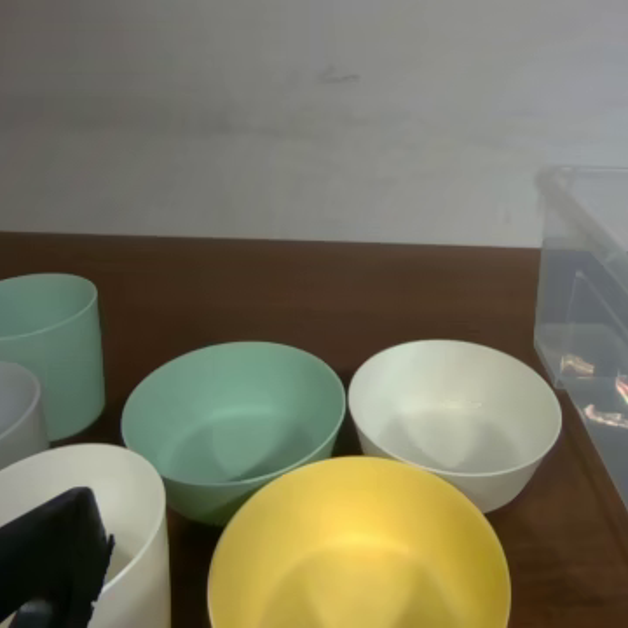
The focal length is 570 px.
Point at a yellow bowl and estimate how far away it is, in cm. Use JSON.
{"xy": [358, 548], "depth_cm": 28.3}
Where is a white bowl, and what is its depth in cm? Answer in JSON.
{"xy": [456, 410], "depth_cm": 37.9}
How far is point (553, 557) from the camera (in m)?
0.290
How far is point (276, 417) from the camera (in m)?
0.366
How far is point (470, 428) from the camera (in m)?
0.368
